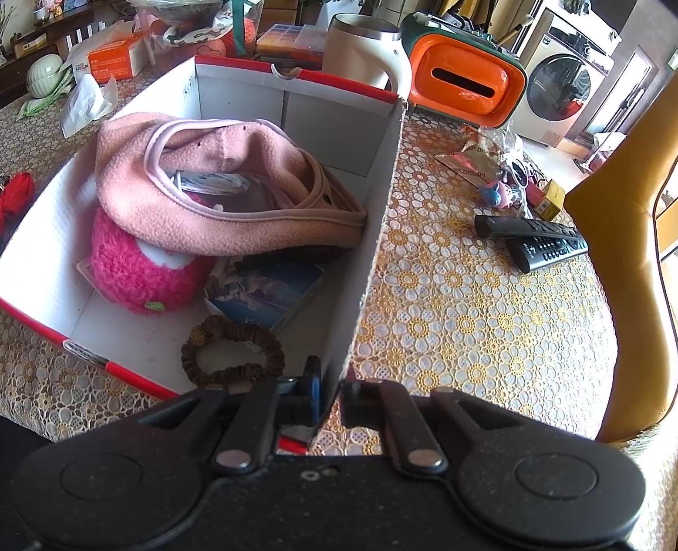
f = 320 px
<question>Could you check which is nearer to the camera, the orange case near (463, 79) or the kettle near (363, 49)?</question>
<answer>the kettle</answer>
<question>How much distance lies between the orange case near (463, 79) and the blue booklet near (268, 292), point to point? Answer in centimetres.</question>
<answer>around 40.4 cm</answer>
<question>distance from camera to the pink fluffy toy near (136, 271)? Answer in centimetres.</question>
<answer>around 17.3 cm</answer>
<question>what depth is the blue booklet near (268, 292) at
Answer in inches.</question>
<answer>around 8.7 in</answer>
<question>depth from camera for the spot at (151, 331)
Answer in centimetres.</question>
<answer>around 21.1 cm</answer>
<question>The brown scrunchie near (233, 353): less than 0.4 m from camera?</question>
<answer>yes</answer>
